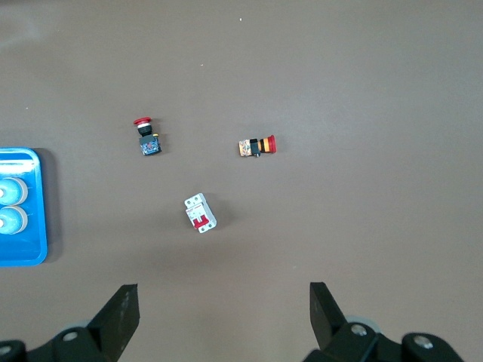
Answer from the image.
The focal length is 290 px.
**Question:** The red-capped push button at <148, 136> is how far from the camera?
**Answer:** About 0.619 m.

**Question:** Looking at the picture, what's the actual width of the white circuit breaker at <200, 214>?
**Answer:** About 0.045 m.

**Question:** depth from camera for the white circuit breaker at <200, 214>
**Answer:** About 0.592 m.

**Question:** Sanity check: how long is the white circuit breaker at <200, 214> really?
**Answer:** About 0.074 m.

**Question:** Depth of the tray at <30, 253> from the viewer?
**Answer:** About 0.661 m.

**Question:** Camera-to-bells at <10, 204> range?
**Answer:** About 0.643 m.

